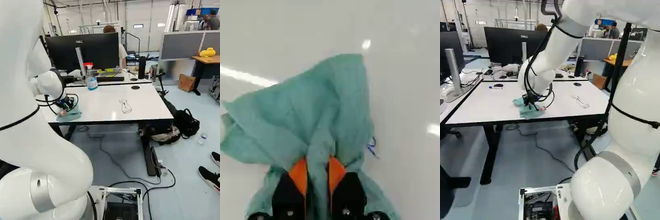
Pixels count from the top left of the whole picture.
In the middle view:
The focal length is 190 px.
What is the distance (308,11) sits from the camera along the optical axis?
28.7 cm

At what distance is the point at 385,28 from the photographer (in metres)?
0.275

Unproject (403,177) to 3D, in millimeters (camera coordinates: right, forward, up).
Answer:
(76, 200, -71)

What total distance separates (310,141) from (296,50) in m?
0.146

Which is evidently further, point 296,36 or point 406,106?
point 296,36

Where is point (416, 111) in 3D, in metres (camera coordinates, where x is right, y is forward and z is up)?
(0.098, 0.229, -0.003)

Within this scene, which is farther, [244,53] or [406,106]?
[244,53]

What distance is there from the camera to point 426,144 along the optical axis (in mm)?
214

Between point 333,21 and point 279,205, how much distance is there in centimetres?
24.8

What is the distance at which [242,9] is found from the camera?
290 millimetres

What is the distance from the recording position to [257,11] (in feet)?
0.945

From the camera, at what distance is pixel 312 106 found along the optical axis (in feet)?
0.569

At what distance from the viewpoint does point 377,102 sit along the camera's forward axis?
0.234m

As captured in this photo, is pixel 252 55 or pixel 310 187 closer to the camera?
pixel 310 187

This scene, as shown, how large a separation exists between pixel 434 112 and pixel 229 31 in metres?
0.286

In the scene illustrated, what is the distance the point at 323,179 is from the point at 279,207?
38mm

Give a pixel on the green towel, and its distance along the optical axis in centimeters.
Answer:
[330, 100], 17.5 centimeters

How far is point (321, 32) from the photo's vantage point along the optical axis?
10.76 inches
